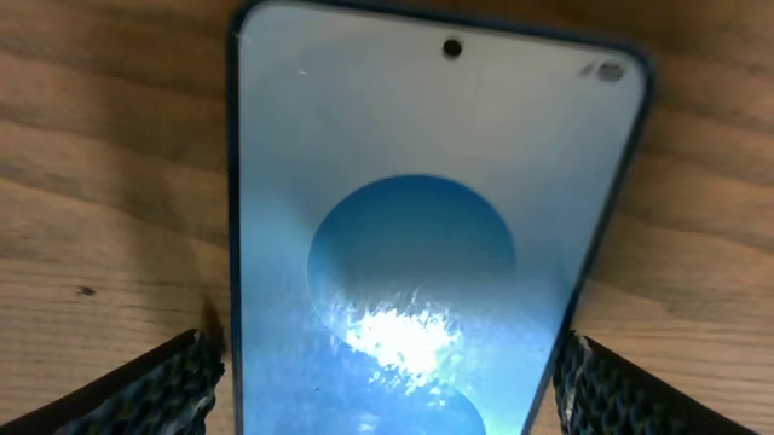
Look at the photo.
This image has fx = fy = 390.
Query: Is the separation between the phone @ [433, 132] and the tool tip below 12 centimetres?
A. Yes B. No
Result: A
